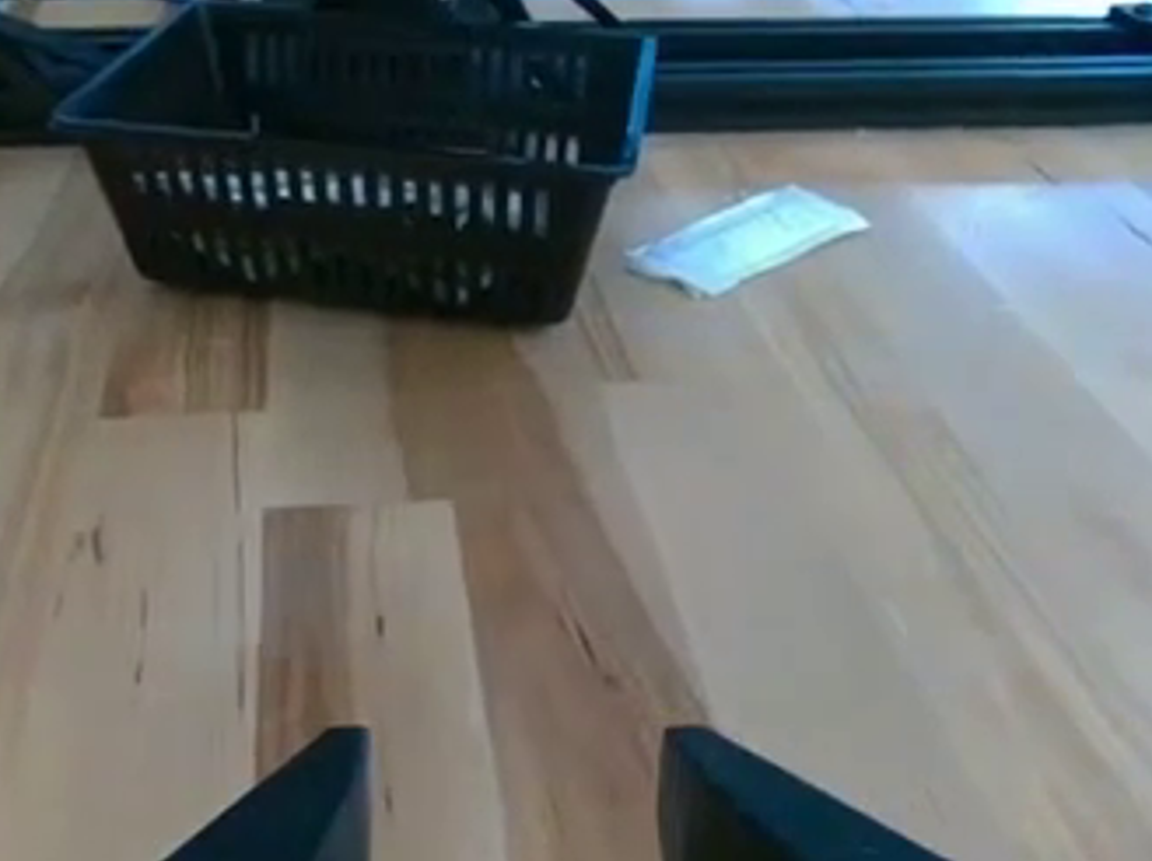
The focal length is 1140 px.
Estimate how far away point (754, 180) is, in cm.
40.9
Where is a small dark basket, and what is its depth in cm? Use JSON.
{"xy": [351, 159], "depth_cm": 29.7}
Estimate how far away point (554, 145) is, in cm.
38.3
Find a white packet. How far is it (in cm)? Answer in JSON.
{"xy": [758, 236], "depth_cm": 37.3}
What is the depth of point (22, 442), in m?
0.28
